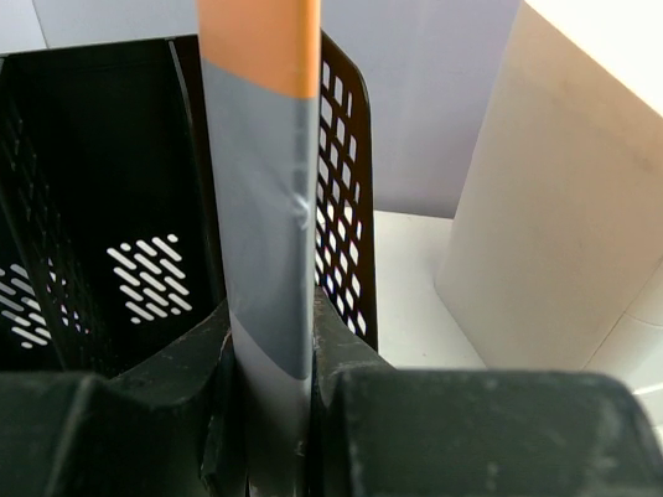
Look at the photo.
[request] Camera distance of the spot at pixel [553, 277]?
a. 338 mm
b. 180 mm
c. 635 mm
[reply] a. 338 mm
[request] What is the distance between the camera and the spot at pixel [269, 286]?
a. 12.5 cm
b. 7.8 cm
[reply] b. 7.8 cm
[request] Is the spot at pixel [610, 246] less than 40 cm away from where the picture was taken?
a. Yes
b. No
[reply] a. Yes
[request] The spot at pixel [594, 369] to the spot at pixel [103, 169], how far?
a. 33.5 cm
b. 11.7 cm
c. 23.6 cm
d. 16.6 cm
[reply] a. 33.5 cm
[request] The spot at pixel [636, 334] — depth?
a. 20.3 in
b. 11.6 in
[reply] b. 11.6 in
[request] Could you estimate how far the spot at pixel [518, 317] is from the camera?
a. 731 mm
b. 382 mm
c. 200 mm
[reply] b. 382 mm
